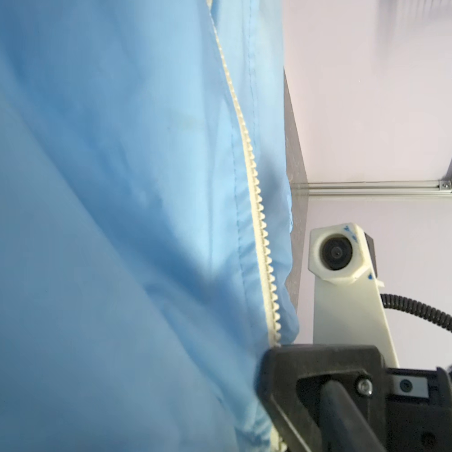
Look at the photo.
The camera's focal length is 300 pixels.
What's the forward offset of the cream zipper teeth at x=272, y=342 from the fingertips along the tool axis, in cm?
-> 2.4 cm
